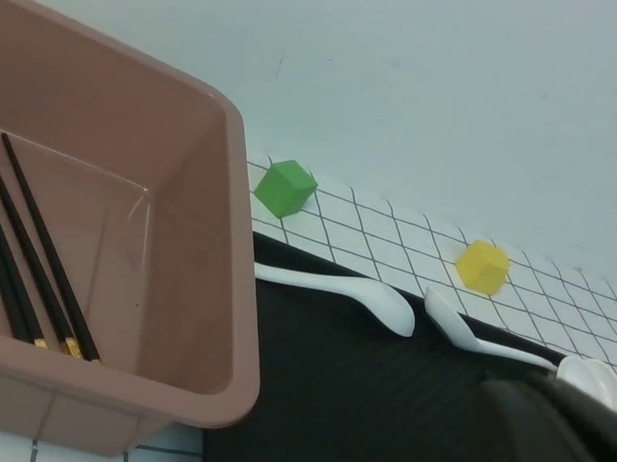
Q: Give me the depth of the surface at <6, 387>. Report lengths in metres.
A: 0.304
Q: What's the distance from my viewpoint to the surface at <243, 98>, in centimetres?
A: 66.5
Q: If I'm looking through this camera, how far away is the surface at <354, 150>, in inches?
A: 28.7
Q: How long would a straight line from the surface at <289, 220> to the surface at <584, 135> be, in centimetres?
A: 32.7
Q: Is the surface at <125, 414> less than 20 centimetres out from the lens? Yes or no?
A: No.
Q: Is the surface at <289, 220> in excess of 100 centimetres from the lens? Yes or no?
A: No.
